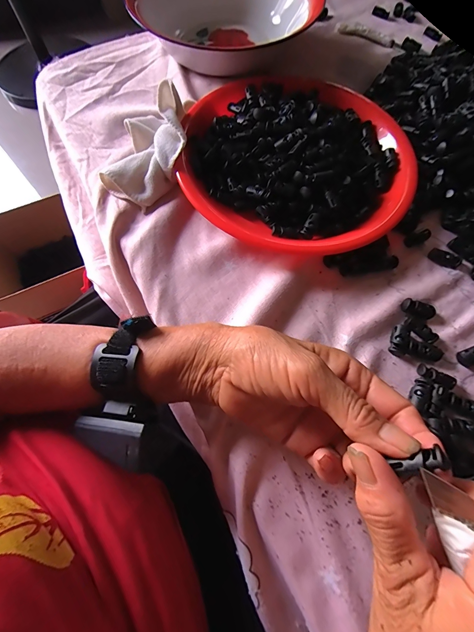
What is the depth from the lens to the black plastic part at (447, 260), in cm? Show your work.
Edges: (428, 252), (460, 266)
Actual size parallel to the image plane ≈ 3.5 cm
Apparent size = √((460 − 428)² + (266 − 252)²) = 35 px
Focal length ≈ 300 px
Depth = focal length × actual size / apparent size = 300 × 3.5 / 35 = 30.0 cm
